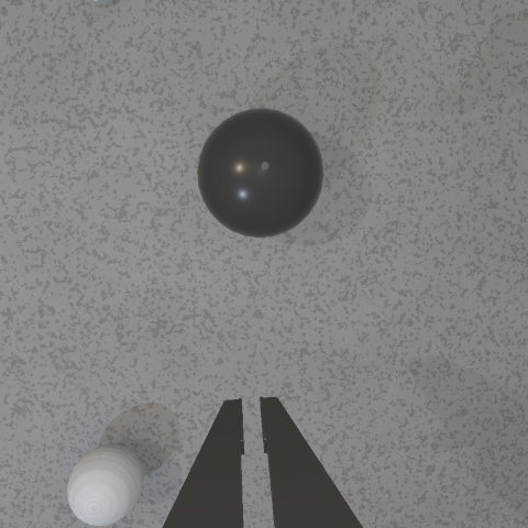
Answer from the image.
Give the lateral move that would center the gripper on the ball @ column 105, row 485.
7.7 centimetres left

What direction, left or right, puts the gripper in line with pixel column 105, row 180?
left

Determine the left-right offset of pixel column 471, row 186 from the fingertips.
14.6 centimetres right

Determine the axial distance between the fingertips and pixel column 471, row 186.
15.0 centimetres

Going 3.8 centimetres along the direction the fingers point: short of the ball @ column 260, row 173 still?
yes

